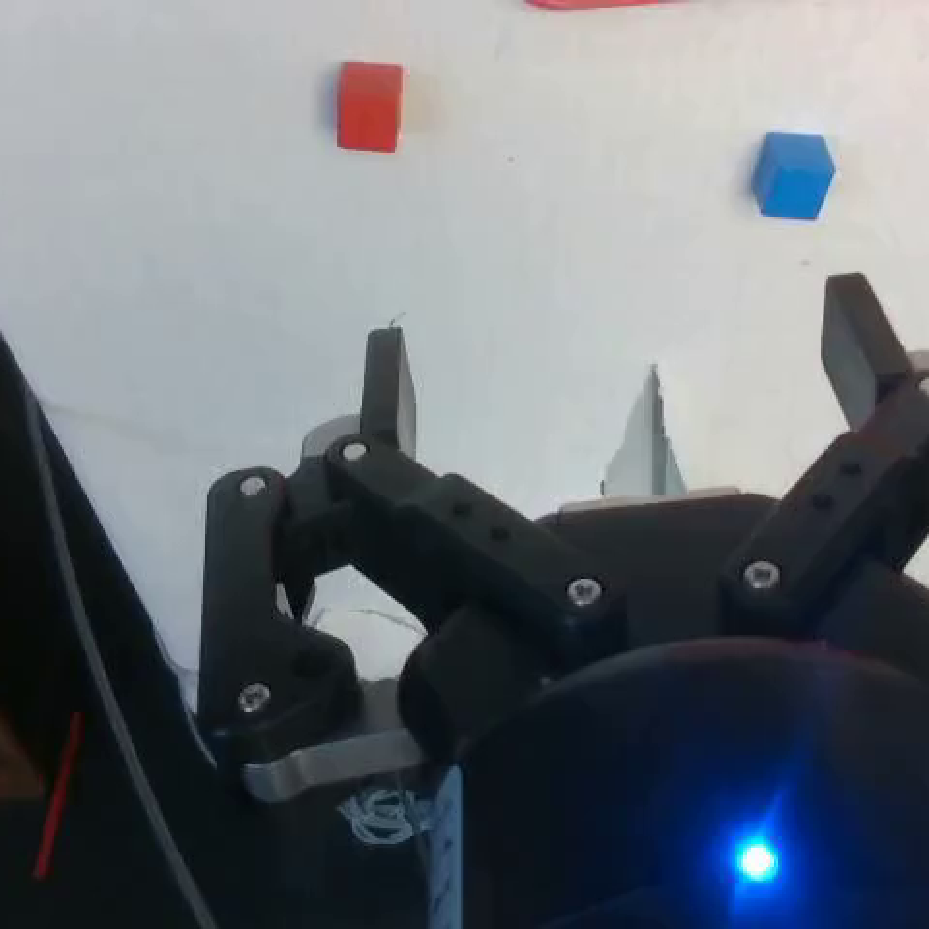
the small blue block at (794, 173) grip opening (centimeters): 4.3
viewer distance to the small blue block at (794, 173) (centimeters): 56.8
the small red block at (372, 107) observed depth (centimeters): 54.8
